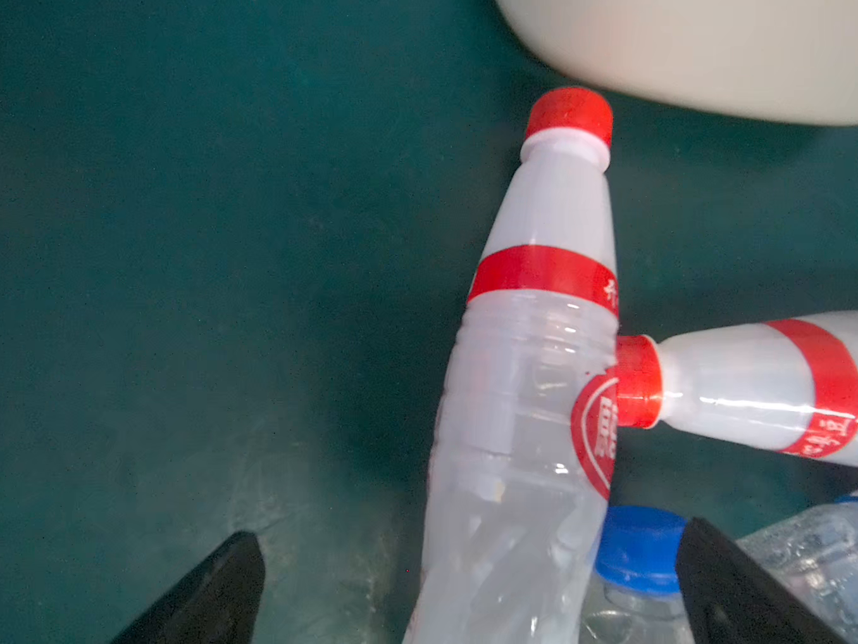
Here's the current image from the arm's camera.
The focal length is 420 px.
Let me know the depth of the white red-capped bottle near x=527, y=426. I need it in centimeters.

I'd estimate 11.2 cm.

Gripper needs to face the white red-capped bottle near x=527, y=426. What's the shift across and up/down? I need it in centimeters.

Roughly 1.9 cm right and 1.0 cm up.

